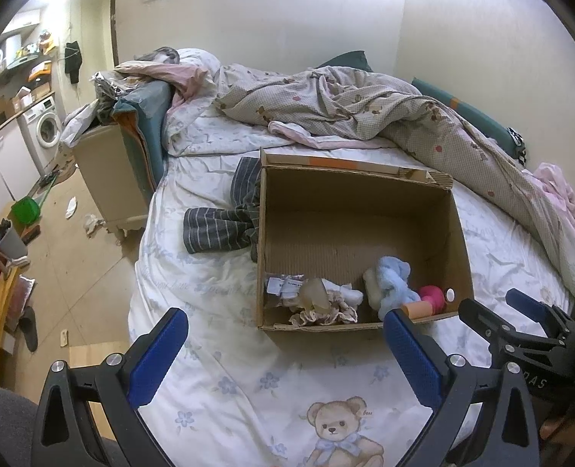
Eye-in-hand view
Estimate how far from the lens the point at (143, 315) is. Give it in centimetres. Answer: 28.1
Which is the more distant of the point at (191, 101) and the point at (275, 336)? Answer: point at (191, 101)
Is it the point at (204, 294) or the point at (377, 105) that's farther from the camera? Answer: point at (377, 105)
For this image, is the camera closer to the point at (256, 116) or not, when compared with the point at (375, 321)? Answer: no
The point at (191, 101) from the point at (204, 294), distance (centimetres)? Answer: 57.0
